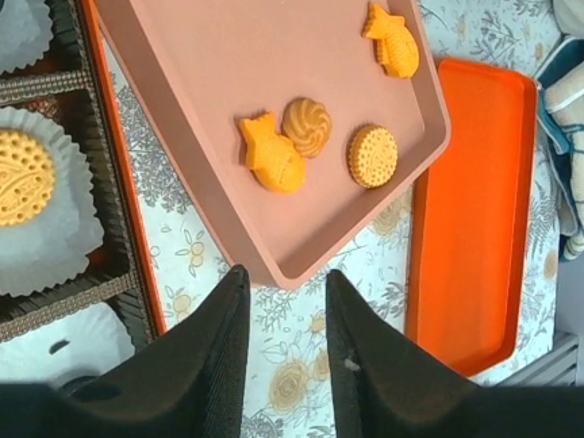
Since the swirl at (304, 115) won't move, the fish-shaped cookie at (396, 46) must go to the left in the image to meet it.
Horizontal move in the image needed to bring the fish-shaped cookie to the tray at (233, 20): left.
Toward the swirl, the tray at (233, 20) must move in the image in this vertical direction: down.
